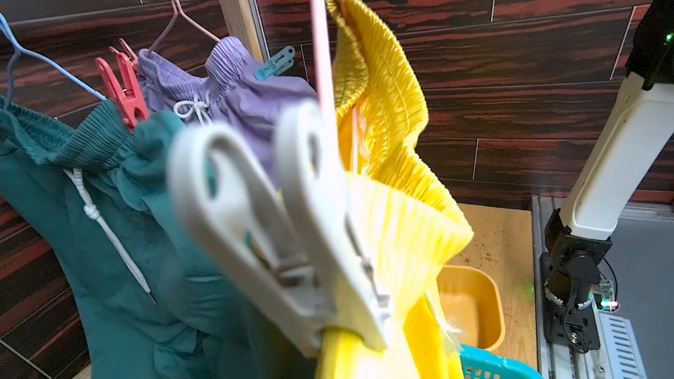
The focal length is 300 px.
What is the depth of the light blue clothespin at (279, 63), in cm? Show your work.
Physical size ≈ 5.4 cm
Edge pixels: (258, 80), (295, 51)
Size in pixels = √((295 - 258)² + (80 - 51)²) = 47 px
Depth = focal length × physical size / size in pixels = 300 × 5.4 / 47 = 34.5 cm
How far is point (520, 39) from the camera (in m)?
0.58
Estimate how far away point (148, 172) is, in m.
0.25
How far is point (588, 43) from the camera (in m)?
0.55
